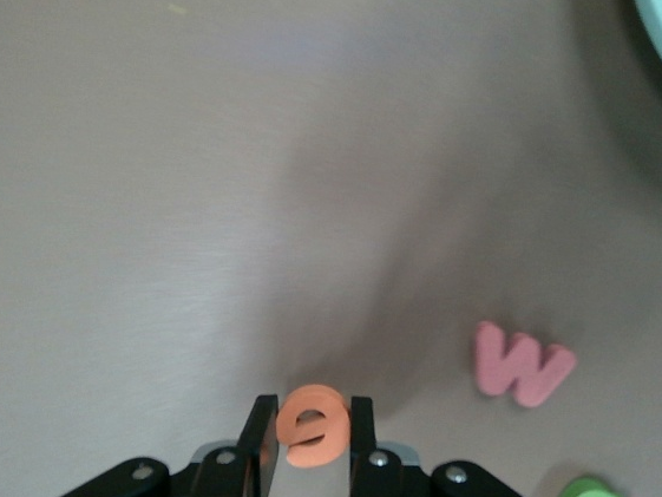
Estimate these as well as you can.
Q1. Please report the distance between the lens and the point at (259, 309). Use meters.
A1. around 0.173 meters

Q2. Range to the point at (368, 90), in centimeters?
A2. around 16.4 centimeters

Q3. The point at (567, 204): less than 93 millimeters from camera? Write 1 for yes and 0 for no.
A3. 0

